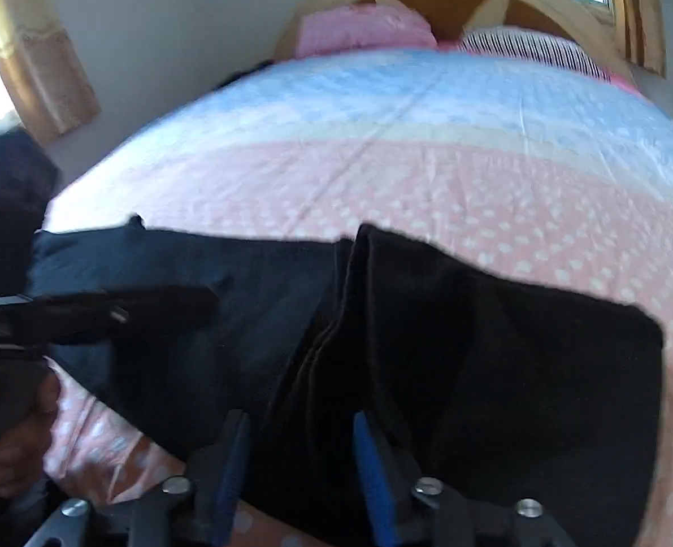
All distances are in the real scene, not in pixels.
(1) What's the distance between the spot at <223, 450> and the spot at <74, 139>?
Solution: I'd say 175.9 cm.
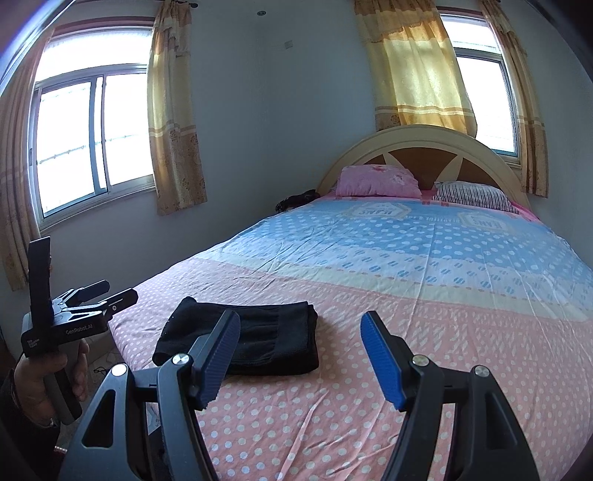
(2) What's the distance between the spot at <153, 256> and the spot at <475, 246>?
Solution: I'd say 173.2 cm.
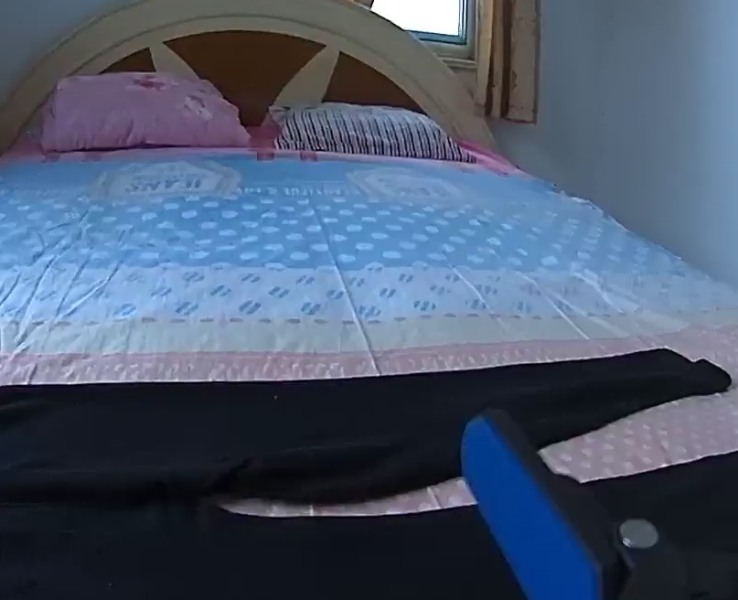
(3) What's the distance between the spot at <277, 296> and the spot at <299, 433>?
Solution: I'd say 27.2 cm.
